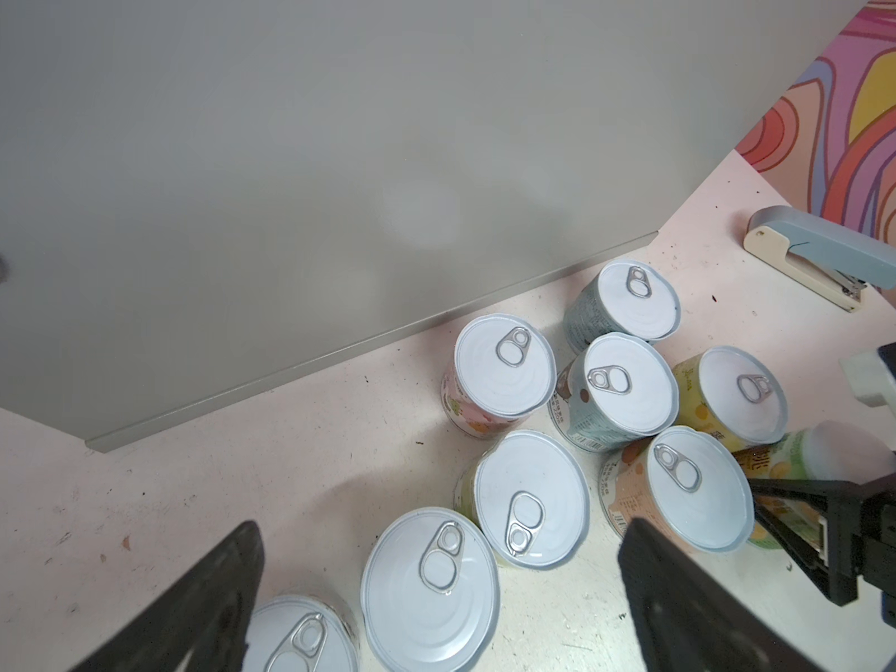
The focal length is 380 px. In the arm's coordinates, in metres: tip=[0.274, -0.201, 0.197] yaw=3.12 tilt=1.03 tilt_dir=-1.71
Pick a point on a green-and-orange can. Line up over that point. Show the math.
Green-and-orange can: pixel (825, 460)
Going straight down, the gripper lands at: (393, 563)
Error right in the picture ~ 0.278 m
Error up in the picture ~ 0.053 m
Picture right, in the arm's axes = (cos(yaw), sin(yaw)) = (cos(3.12), sin(3.12)) = (-1.000, 0.022)
Picture up, in the arm's axes = (-sin(yaw), cos(yaw)) = (-0.022, -1.000)
Move = error right * picture right + error up * picture up = 0.278 * (-1.000, 0.022) + 0.053 * (-0.022, -1.000) = (-0.279, -0.047) m
New position = tip + move = (0.274, -0.201) + (-0.279, -0.047) = (-0.005, -0.248) m
Length of the move = sqrt((-0.279)**2 + (-0.047)**2) = 0.283 m
Already lined up (within 0.02 m)? 0.283 >= 0.02, so no
